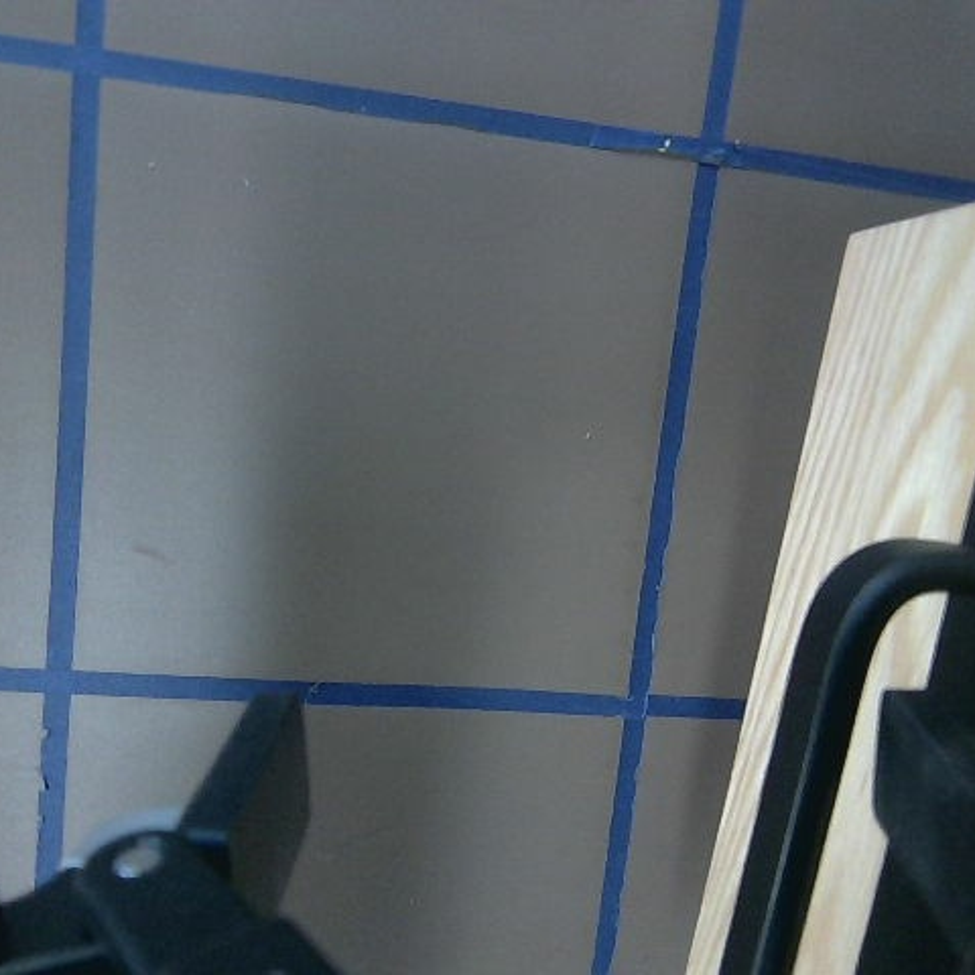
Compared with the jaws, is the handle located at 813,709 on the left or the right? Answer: right
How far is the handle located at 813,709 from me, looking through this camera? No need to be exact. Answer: 6 inches
